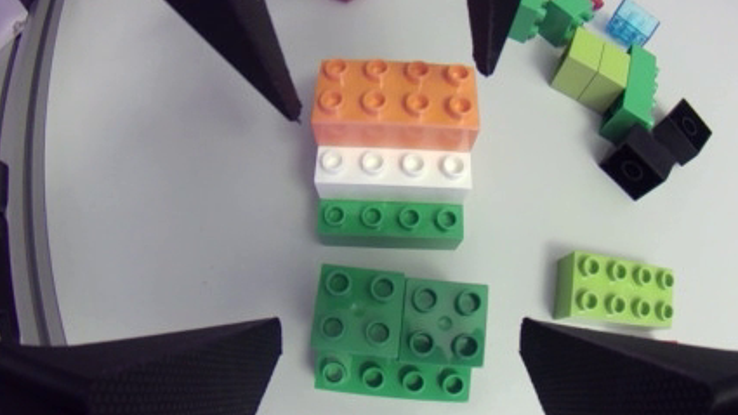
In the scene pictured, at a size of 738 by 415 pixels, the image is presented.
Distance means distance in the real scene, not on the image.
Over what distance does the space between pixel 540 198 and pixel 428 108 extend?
0.298ft

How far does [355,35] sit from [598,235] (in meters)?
0.185

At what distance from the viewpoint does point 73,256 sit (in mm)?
187

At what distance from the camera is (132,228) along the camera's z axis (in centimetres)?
19.2

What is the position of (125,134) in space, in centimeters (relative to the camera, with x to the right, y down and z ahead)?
(-15.4, -4.7, 21.3)

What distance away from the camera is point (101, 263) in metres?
0.186

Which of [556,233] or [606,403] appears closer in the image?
[606,403]

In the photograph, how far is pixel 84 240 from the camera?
19.1 centimetres

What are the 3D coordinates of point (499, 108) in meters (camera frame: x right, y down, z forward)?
(0.073, -0.057, 0.211)

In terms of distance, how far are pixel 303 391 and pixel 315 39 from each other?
199 millimetres

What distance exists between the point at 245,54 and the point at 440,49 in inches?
6.29

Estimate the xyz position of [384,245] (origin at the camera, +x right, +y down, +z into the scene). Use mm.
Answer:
(7, 17, 181)

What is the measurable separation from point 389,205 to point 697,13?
1.256 ft

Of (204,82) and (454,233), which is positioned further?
(204,82)

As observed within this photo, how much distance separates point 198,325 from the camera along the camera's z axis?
0.570 feet

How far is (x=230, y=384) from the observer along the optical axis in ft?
0.263

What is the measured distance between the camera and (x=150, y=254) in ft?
0.612

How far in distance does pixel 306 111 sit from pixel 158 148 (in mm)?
91

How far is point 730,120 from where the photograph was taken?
0.212 metres

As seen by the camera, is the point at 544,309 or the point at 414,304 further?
the point at 544,309

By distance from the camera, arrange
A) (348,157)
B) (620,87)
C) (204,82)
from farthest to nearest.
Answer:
(204,82) > (620,87) > (348,157)

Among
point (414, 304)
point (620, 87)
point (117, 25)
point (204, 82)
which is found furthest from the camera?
point (117, 25)

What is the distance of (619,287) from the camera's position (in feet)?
0.511
